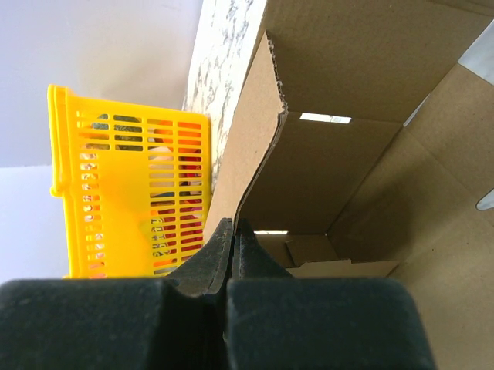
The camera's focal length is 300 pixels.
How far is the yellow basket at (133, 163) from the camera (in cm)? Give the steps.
Real span ≈ 24.3 cm
Edge pixels: (53, 182), (210, 178)
Apparent span = √((210 − 53)² + (182 − 178)²) = 157 px
Distance = focal length × real span / apparent span = 300 × 24.3 / 157 = 46.4 cm
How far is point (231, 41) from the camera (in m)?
0.428
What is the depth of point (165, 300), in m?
0.038
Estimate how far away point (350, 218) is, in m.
0.228
